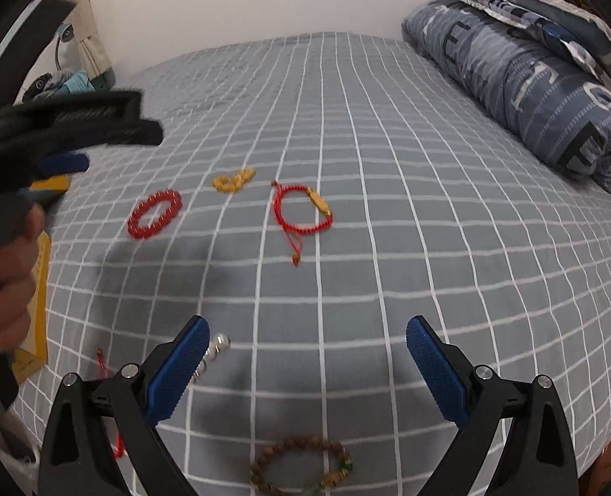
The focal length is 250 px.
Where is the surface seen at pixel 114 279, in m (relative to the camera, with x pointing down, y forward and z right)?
(0.033, 0.208, -0.205)

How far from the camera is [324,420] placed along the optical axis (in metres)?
0.137

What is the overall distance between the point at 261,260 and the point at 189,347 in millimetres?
130

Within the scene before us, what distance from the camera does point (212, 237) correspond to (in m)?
0.232

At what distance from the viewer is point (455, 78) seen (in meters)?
0.529

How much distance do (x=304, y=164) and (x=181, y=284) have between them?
19.6 cm

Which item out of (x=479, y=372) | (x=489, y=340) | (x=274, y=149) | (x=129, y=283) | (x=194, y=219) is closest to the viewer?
(x=479, y=372)

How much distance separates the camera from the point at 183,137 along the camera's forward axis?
388mm

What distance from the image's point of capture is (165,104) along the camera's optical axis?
54.4 centimetres

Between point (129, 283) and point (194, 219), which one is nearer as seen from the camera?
point (129, 283)

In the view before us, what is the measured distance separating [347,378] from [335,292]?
0.221 ft

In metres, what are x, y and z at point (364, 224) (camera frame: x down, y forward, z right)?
(-0.023, 0.230, 0.055)

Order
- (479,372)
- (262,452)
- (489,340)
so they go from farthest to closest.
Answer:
(489,340) → (262,452) → (479,372)

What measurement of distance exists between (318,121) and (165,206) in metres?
0.275

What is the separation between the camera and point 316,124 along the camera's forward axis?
0.374 metres

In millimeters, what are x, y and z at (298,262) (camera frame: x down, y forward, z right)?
(12, 208, -6)

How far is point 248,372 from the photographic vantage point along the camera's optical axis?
6.24 inches

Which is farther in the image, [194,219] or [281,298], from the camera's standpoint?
[194,219]

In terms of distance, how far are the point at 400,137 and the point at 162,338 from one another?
0.396 metres

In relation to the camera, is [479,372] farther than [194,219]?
No

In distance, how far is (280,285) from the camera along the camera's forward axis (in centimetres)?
19.8

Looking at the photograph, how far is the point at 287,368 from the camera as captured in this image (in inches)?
6.31

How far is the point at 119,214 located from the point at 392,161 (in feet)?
1.218
